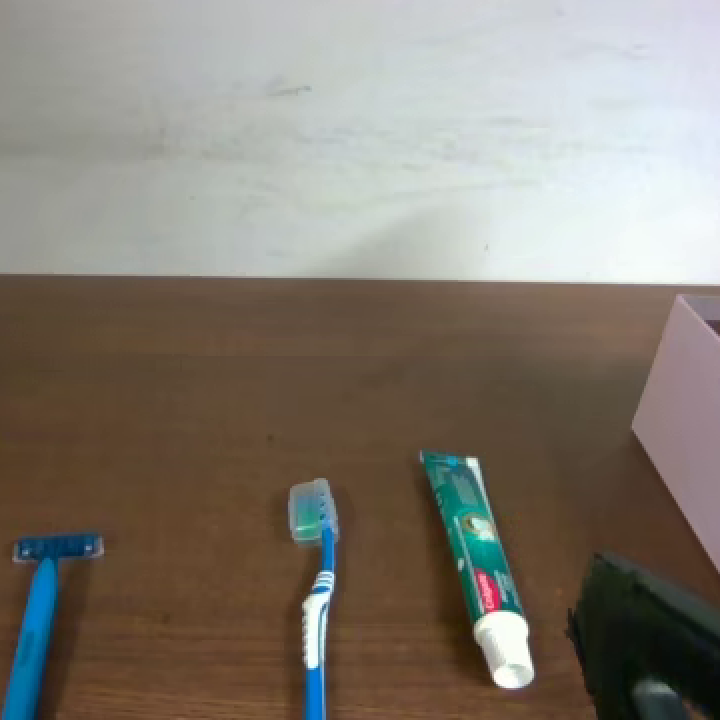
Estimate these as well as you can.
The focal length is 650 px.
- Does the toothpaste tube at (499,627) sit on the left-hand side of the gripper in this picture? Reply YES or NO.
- NO
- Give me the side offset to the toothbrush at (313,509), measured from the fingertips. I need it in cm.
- About 2.3 cm to the right, I think.
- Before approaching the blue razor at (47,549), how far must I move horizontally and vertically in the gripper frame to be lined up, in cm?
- It's 11.2 cm to the left and 15.6 cm down in the gripper's frame.
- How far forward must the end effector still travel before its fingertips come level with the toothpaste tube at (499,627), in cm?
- 12.0 cm ahead.
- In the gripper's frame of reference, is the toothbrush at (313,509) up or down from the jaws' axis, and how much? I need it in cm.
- In the end effector's frame, the vertical correction needed to align with the toothbrush at (313,509) is 14.8 cm down.
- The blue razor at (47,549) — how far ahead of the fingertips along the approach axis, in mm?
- About 180 mm along the axis.
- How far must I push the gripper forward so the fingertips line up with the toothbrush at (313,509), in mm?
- Around 202 mm to go.
